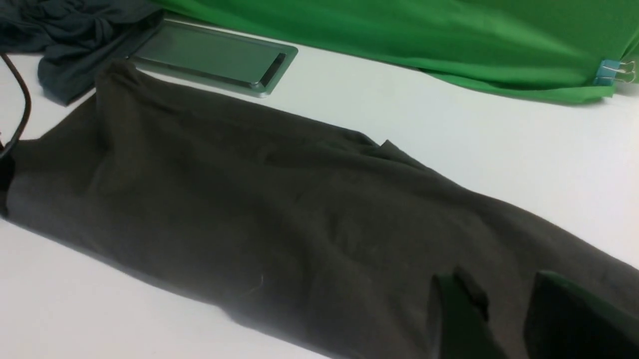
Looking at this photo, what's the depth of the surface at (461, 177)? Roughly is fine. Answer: 48 cm
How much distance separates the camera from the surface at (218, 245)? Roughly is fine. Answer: 42 cm
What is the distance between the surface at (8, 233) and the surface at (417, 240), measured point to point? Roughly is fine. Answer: 39 cm
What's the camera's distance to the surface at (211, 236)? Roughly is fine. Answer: 43 cm
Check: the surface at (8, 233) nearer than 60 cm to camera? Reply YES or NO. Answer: YES
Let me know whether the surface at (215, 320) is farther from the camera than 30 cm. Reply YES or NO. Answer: YES
